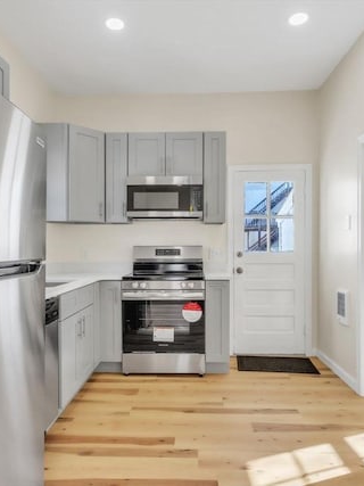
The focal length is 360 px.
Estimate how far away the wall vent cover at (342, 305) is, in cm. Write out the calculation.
Opposite edges: (342, 290), (342, 323)
True span ≈ 30.2 cm
Span in the image = 323 - 290 = 33 px
Distance = focal length × true span / span in the image = 360 × 30.2 / 33 = 329.5 cm
